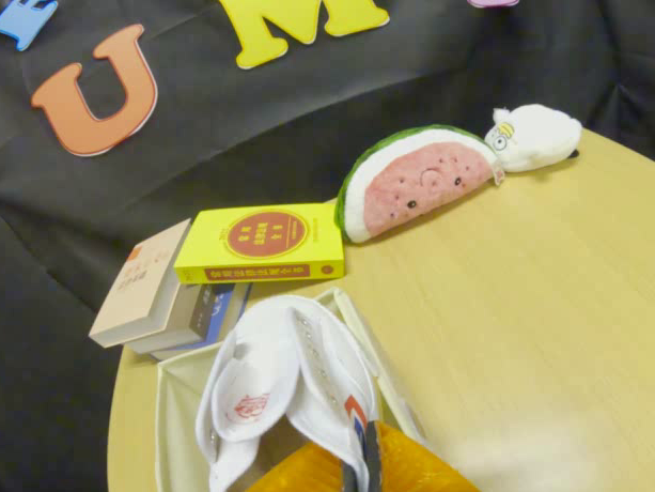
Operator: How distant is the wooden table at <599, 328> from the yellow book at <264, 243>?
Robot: roughly 47.8 cm
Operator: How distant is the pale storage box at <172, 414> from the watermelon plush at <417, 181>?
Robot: roughly 47.4 cm
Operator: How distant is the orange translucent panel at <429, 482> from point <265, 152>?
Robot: roughly 75.0 cm
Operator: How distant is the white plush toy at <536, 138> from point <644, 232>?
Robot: roughly 26.2 cm
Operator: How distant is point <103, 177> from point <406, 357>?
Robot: roughly 78.0 cm
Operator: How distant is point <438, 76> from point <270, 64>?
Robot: roughly 38.2 cm
